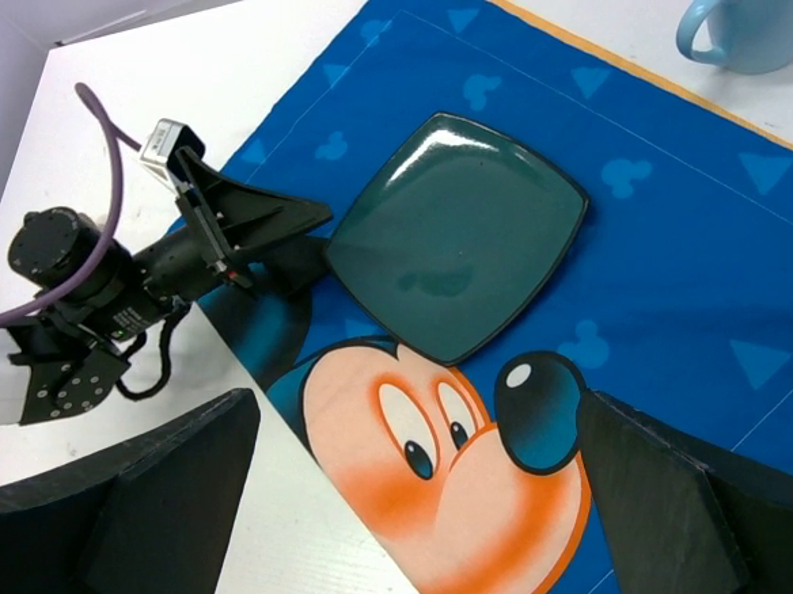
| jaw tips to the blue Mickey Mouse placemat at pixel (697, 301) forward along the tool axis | 17 cm |
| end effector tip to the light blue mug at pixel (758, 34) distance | 37 cm |
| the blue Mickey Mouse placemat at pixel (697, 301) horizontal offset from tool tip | Right by 19 cm |
